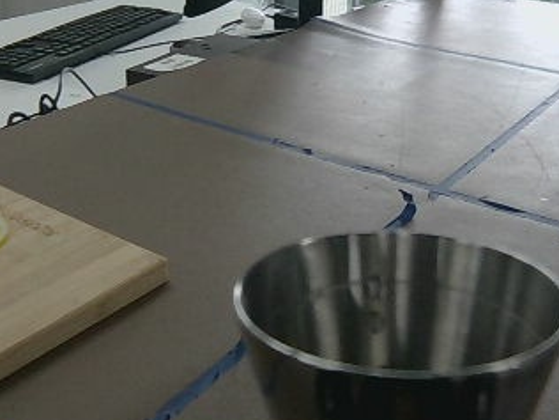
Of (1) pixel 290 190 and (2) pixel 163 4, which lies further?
(2) pixel 163 4

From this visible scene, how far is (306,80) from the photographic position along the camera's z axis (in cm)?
95.6

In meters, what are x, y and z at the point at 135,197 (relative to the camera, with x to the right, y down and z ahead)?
(-0.117, -0.011, 0.679)

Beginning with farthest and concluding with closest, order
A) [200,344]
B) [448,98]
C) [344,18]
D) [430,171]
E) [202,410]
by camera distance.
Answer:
1. [344,18]
2. [448,98]
3. [430,171]
4. [200,344]
5. [202,410]

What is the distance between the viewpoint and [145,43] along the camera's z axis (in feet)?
4.774

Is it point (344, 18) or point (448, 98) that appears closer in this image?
point (448, 98)

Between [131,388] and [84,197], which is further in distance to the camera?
[84,197]

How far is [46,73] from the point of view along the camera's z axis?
126.5 cm

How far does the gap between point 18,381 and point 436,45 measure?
804 mm

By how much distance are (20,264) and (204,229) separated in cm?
14.0

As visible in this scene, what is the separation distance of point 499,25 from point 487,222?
2.168ft

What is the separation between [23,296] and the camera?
51.3 centimetres

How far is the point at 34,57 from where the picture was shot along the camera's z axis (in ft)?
4.271

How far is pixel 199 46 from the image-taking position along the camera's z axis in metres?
1.201

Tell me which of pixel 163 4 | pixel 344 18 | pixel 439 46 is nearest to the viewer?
pixel 439 46

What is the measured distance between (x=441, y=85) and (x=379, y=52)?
0.147 meters

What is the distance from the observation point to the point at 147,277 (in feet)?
1.785

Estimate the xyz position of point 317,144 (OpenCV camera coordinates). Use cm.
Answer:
(3.6, -6.3, 78.5)

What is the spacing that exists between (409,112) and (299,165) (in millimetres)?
187

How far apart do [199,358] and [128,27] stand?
109.5 cm

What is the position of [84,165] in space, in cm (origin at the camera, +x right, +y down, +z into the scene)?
(-17.2, -4.0, 73.6)

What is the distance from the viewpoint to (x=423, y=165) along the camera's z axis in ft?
2.443

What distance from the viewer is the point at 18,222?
0.599 metres
